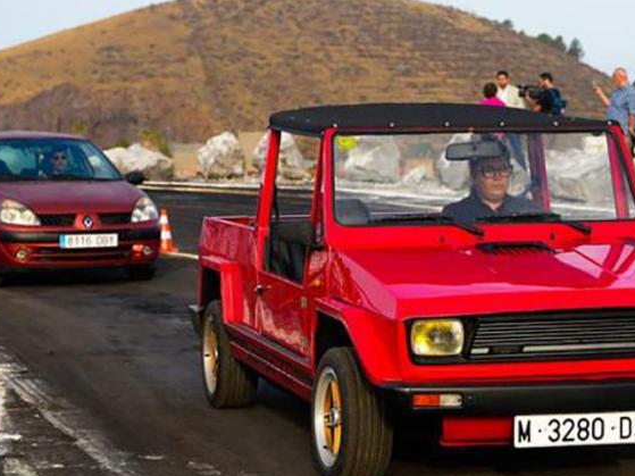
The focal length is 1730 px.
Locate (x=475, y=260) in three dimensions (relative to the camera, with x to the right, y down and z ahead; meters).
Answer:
(0.72, 0.10, 7.82)

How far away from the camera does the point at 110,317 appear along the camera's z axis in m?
14.7

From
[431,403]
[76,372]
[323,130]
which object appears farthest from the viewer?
[76,372]

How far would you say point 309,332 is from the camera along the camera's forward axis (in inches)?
318

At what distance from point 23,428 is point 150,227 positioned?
824cm

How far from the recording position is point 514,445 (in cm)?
724

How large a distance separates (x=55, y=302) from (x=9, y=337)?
8.32 ft

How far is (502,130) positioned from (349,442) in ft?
6.78

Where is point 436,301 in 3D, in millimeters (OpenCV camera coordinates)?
(493, 263, 7128)

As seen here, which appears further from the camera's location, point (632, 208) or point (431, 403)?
point (632, 208)

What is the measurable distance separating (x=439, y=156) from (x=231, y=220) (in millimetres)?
1664

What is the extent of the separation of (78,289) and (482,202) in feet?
30.2

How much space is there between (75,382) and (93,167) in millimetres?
7534

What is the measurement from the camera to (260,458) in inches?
332

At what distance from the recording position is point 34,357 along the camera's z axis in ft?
40.3

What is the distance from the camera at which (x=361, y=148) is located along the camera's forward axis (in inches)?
343

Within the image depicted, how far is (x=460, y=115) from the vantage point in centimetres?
863

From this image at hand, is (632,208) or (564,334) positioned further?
(632,208)

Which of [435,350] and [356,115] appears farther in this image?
[356,115]

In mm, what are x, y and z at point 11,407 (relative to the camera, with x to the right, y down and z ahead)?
(-1762, 978, 10100)

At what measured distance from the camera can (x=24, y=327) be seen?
554 inches

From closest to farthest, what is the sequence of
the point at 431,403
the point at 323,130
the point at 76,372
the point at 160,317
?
the point at 431,403 < the point at 323,130 < the point at 76,372 < the point at 160,317

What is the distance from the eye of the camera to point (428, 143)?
8841mm
